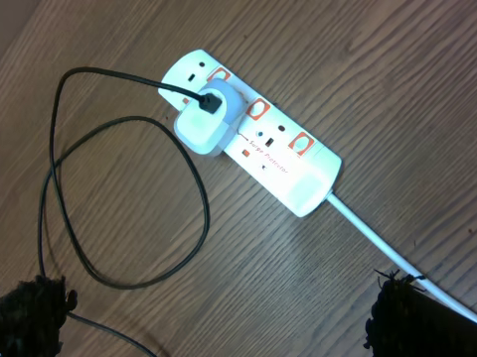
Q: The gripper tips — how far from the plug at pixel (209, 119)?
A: About 21.4 cm.
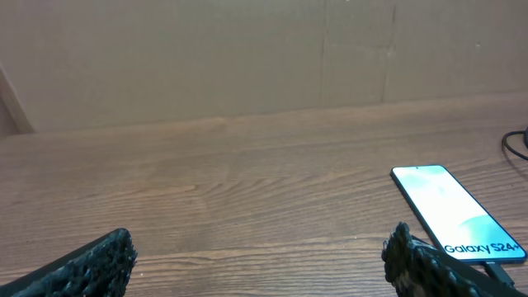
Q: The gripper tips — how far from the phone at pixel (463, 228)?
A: About 29.6 cm.
